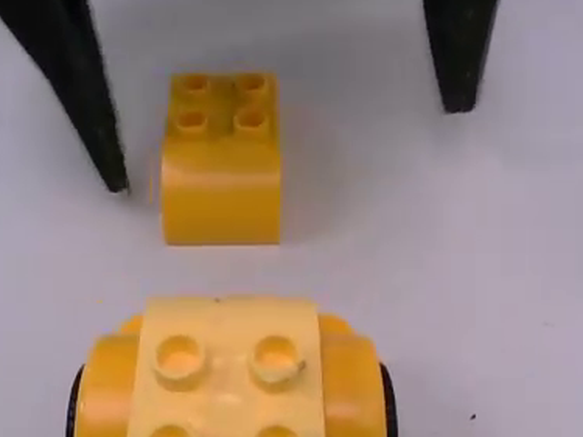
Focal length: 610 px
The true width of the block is 0.031 m.
